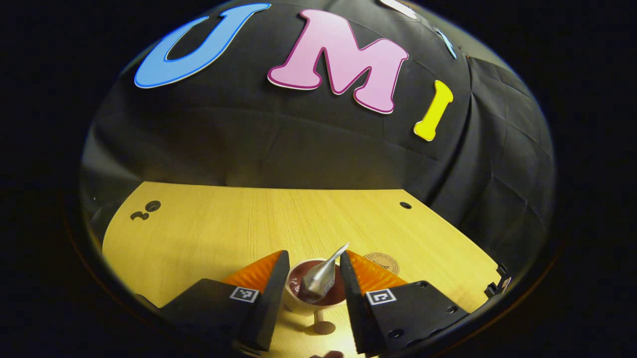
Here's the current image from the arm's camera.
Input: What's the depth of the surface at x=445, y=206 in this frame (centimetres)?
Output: 68.1 centimetres, roughly.
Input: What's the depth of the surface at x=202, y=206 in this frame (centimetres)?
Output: 32.4 centimetres, roughly.
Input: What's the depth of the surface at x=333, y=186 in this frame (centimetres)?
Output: 53.2 centimetres, roughly.
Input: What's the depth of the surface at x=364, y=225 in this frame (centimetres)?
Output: 40.3 centimetres, roughly.
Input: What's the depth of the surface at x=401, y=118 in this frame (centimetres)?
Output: 41.2 centimetres, roughly.
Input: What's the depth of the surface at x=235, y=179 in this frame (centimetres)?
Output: 41.8 centimetres, roughly.
